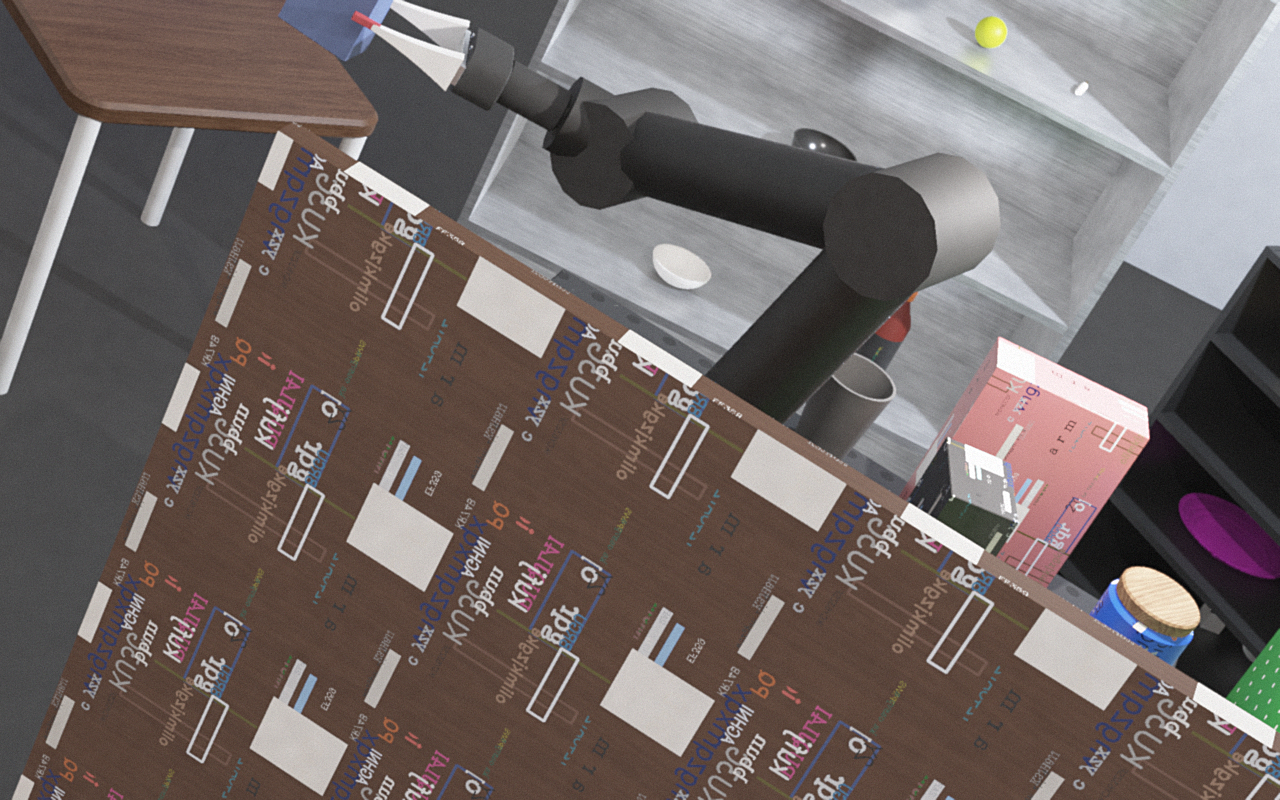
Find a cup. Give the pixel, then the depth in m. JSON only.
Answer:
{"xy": [846, 406], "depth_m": 2.237}

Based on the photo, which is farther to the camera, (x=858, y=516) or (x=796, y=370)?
(x=796, y=370)

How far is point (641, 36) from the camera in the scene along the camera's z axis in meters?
3.333

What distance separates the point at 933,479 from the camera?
81.06 inches

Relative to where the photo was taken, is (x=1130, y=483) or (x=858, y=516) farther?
(x=1130, y=483)

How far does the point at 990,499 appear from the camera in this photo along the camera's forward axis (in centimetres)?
201.4

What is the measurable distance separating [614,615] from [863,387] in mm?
932

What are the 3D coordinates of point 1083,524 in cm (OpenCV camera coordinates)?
(42.9, 12.0, 221.2)

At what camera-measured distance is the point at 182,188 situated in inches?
139.88

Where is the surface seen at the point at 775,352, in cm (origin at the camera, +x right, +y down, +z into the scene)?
(11.2, -3.9, 188.9)

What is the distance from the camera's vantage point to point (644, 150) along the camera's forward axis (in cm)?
208.8

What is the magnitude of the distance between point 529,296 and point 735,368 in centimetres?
59.3

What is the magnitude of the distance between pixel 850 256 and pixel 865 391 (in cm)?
50.6

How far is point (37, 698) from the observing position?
2.578 metres

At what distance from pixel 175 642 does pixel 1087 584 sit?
7.005 ft

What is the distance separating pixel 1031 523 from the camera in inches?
87.42

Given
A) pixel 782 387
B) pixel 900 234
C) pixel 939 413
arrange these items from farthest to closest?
pixel 939 413 → pixel 782 387 → pixel 900 234

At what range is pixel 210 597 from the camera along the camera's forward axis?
1.522m
